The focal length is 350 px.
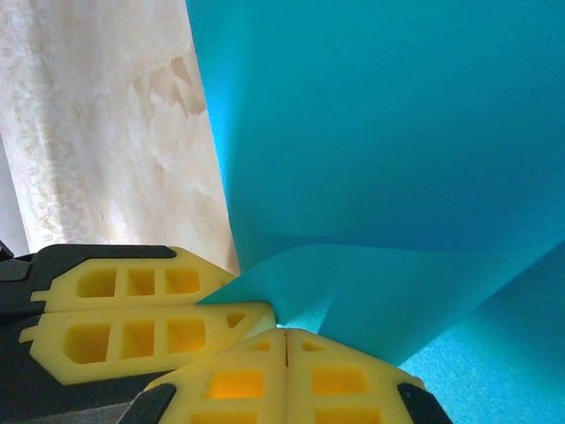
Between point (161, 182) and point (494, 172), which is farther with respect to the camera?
point (161, 182)

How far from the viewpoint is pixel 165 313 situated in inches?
3.81

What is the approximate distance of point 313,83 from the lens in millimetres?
85

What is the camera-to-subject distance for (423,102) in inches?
2.67

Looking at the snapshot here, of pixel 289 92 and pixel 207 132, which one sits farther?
pixel 207 132

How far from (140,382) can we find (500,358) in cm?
7.8

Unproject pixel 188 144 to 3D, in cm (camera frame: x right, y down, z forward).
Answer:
(-3.6, -2.7, 13.2)

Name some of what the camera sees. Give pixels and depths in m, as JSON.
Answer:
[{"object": "sheet", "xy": [397, 292], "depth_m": 0.076}]

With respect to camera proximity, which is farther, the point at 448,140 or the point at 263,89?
the point at 263,89

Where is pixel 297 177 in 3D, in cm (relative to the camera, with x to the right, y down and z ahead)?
(0.4, -1.0, 9.5)

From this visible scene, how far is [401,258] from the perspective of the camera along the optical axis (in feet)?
0.249

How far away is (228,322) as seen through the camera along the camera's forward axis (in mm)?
101

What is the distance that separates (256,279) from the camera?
0.332ft

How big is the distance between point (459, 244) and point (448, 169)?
0.015m

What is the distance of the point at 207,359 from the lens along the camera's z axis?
0.241 ft

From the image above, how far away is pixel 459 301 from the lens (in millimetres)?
70
